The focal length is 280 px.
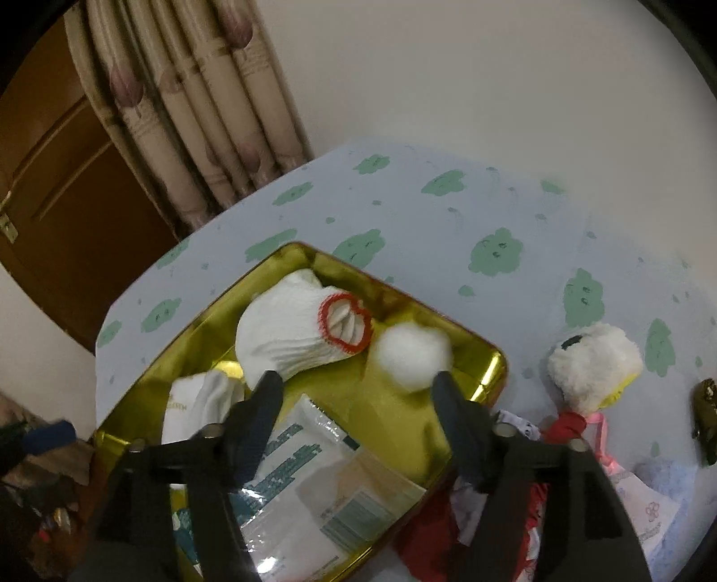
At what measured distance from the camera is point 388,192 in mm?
316

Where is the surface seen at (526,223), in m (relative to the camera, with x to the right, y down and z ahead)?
(0.171, -0.083, 0.236)

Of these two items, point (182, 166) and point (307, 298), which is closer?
point (307, 298)

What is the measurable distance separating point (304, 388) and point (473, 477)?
13.6 cm

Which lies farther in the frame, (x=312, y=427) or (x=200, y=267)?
(x=200, y=267)

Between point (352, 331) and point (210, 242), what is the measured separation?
274 millimetres

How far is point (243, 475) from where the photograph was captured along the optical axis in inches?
2.45

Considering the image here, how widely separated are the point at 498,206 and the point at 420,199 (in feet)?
0.291

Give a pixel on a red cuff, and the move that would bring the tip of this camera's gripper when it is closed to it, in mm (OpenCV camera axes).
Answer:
(324, 319), offset (-20, -28, 26)

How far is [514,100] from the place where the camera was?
22.9cm

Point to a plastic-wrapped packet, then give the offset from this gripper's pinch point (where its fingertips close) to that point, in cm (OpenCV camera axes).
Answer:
(309, 484), offset (-2.6, 5.6, -1.1)

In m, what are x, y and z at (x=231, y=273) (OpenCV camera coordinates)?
(-0.137, -0.033, 0.276)

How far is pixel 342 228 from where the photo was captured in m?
0.288

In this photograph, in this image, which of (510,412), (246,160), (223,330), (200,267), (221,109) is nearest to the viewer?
(510,412)

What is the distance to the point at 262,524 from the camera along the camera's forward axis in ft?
0.331

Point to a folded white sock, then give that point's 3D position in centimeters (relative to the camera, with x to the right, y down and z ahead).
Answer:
[202, 403], at (-9.6, 6.1, 14.3)

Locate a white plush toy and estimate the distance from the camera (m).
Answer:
(592, 363), 0.107 m

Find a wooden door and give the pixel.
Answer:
(58, 188)

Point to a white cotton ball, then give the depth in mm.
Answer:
[412, 354], 138 mm

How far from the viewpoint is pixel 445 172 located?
1.055ft

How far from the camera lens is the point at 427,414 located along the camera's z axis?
0.149 metres

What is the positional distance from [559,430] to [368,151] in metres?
0.451

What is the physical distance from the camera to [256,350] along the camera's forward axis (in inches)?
6.54
